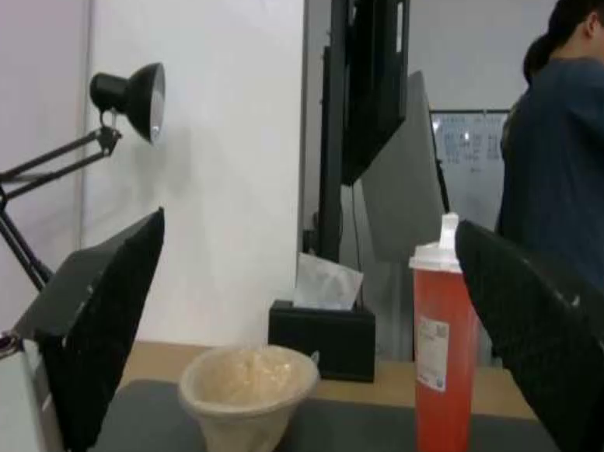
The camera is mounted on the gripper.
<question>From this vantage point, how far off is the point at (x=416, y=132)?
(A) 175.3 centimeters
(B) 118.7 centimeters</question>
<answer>A</answer>
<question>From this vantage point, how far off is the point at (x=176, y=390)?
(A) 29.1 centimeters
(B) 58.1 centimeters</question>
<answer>B</answer>
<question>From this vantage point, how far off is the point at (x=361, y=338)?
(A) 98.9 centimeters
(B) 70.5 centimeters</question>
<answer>B</answer>
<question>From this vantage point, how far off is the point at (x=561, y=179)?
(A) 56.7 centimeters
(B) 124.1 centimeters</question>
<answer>B</answer>
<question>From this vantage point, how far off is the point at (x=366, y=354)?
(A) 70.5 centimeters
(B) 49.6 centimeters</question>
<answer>A</answer>
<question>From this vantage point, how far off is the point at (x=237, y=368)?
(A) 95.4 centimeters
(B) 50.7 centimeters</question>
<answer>B</answer>
